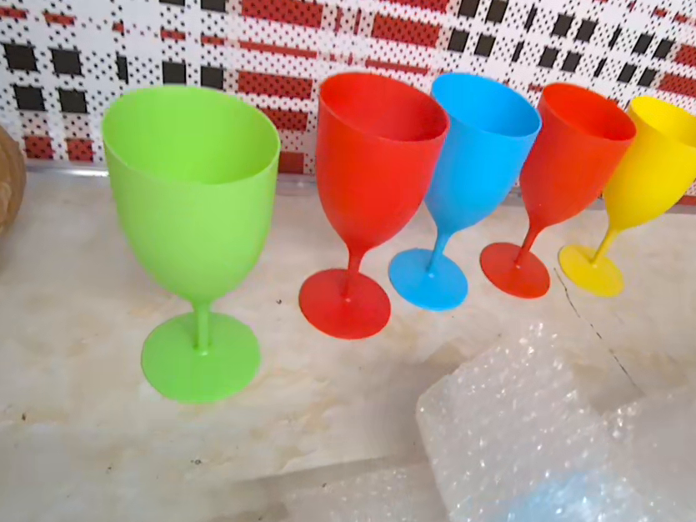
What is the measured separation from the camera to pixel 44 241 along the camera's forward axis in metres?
0.470

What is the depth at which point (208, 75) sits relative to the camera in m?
0.556

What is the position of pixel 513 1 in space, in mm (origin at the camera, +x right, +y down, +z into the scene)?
(166, -236, 549)

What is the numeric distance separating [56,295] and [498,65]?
1.477ft

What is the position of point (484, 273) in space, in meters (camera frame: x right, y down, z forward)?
(0.136, 0.012, 0.531)

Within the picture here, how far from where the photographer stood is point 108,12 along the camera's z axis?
507mm

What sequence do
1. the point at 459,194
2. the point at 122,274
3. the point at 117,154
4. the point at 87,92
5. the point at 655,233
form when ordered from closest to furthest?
the point at 117,154
the point at 459,194
the point at 122,274
the point at 87,92
the point at 655,233

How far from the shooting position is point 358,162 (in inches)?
13.91

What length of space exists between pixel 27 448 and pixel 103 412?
0.041m

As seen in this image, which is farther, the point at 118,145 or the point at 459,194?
the point at 459,194

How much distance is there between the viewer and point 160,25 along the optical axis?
519 millimetres

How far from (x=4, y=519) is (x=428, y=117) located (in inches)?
12.92

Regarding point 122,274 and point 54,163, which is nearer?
point 122,274

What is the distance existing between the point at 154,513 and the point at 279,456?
7.5 centimetres

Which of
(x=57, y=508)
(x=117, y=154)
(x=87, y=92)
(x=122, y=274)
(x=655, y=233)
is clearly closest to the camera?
(x=117, y=154)

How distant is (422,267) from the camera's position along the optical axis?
0.517m

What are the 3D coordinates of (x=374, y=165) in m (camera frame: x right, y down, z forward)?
(0.020, -0.053, 0.350)

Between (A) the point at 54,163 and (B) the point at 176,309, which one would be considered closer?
(B) the point at 176,309

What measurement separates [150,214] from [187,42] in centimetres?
28.9

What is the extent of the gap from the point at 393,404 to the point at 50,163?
37.2 cm

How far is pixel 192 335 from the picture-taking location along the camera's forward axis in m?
0.422

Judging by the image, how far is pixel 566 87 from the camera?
0.457 meters

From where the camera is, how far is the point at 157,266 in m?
0.321
